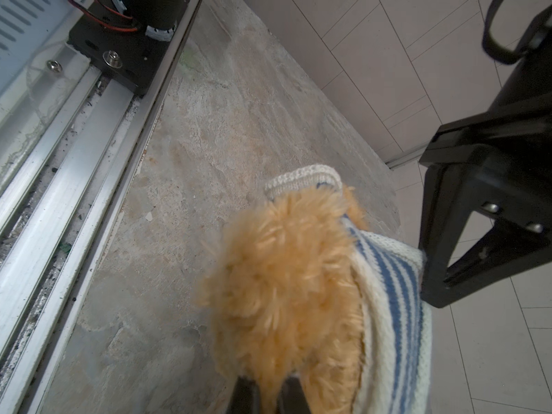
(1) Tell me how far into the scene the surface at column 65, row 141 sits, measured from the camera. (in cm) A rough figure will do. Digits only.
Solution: 19
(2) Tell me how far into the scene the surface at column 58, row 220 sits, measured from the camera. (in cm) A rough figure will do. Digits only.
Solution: 17
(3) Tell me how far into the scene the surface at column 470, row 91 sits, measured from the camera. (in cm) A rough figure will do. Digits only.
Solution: 67
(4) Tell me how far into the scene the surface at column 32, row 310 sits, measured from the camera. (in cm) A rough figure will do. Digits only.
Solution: 14
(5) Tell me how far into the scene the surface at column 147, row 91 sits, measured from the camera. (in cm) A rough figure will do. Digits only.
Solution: 25
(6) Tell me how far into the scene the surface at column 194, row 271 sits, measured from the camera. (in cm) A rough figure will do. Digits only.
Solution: 23
